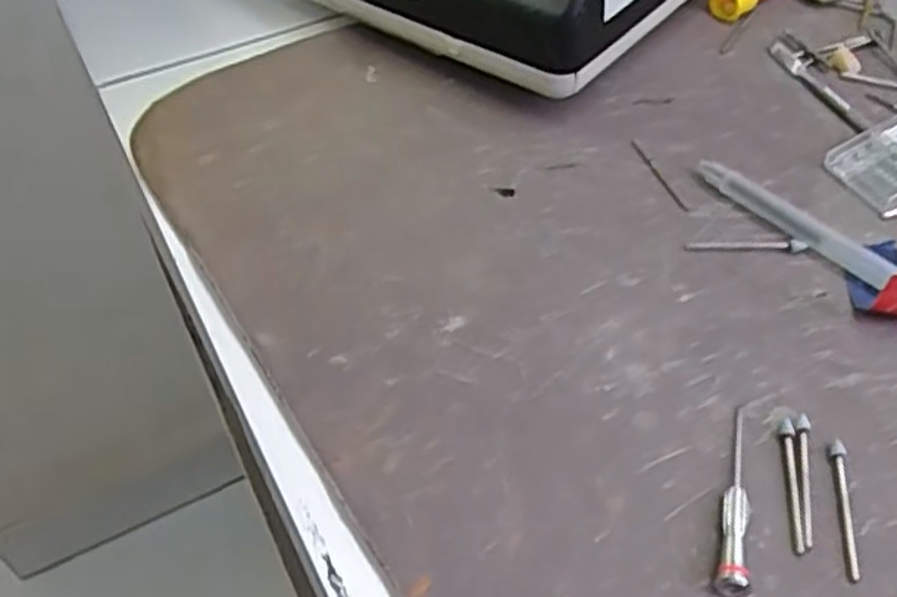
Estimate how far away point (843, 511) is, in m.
0.240
